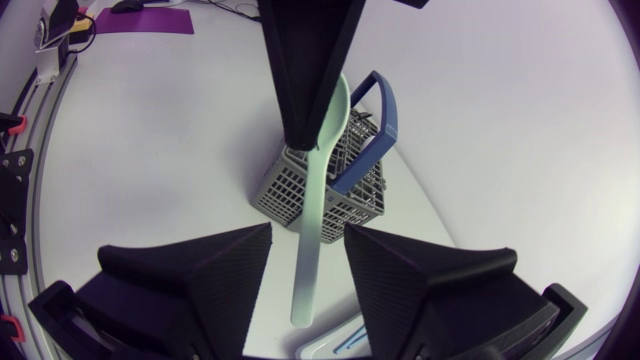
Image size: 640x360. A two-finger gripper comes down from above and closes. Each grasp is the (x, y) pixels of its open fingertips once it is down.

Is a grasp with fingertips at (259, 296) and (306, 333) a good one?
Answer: Yes

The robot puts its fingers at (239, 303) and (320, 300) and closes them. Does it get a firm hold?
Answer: Yes

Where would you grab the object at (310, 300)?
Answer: [[248, 313], [315, 309]]

